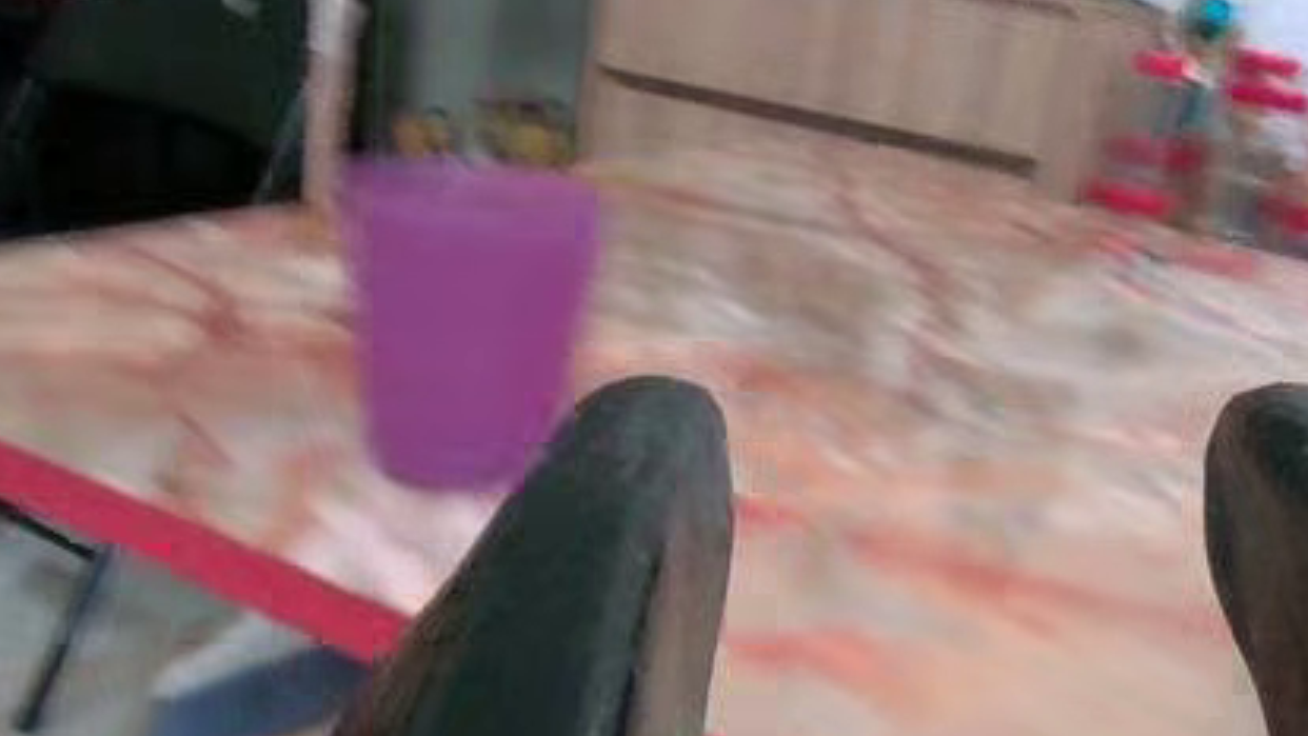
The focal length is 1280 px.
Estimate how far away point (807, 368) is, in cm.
52.7
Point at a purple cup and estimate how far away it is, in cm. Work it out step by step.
Location: (462, 320)
Endpoints: (355, 325), (579, 325)
Apparent size = 579 − 355 = 224 px
Physical size ≈ 6.0 cm
Distance from the camera = focal length × physical size ÷ apparent size = 1280 × 6.0 ÷ 224 = 34.3 cm
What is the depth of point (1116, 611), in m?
0.366
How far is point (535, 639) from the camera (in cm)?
6.2
